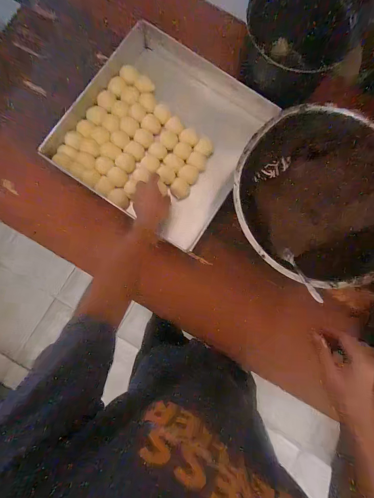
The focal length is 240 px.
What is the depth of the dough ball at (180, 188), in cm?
59.9
